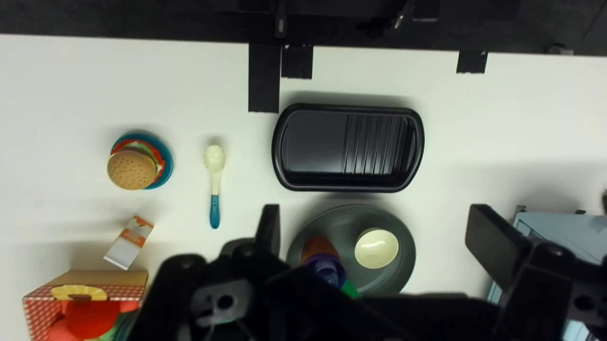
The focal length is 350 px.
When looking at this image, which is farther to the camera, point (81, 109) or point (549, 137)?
point (549, 137)

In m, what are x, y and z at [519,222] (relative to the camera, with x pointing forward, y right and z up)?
(0.655, 0.403, -0.096)

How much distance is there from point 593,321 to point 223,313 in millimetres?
120

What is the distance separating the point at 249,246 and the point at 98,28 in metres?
1.375

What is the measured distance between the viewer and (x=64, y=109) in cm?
54.1

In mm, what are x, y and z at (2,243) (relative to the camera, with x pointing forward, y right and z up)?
(613, -533, -128)

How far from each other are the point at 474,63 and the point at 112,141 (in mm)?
610

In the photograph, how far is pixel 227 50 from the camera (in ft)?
1.754

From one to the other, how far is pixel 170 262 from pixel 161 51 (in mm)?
499

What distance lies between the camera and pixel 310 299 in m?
0.086

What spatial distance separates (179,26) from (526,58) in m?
1.071

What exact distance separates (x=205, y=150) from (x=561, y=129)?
644 mm

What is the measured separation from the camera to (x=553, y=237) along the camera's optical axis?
1.948 ft

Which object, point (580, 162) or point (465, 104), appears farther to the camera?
point (580, 162)

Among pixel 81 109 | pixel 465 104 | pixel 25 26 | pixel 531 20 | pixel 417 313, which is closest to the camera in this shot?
pixel 417 313

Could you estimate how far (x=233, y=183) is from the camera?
61.3cm

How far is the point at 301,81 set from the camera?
1.845 feet

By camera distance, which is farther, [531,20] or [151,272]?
[531,20]

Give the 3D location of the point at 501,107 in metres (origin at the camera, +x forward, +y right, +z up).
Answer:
(0.613, 0.346, 0.113)

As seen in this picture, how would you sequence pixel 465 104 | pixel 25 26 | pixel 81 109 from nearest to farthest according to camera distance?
pixel 81 109, pixel 465 104, pixel 25 26

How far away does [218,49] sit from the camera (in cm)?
53.3

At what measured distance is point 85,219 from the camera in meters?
0.611

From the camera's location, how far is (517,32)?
52.57 inches
